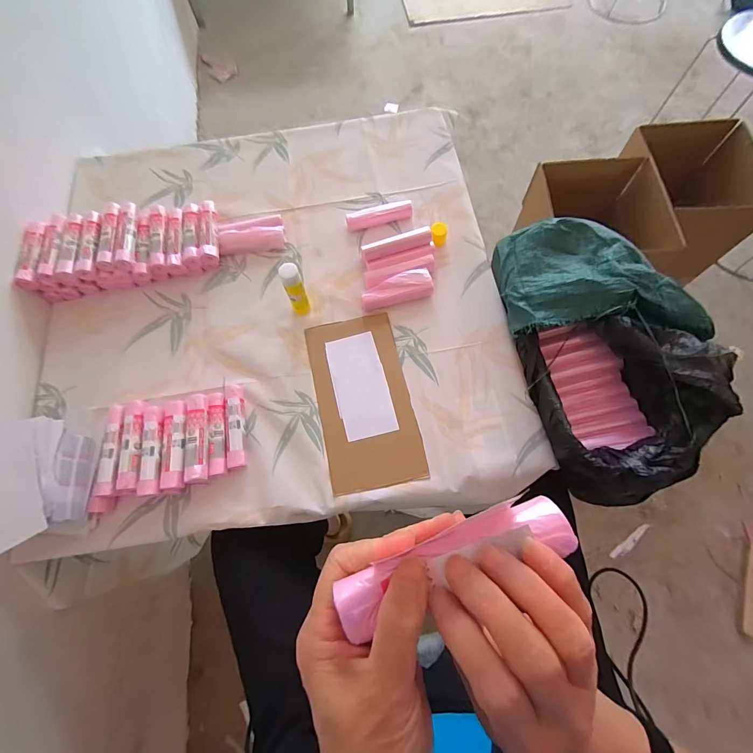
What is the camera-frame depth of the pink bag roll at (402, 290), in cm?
60.3
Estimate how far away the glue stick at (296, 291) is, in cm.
56.3
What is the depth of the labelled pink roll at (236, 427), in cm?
52.9
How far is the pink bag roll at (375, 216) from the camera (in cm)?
65.9
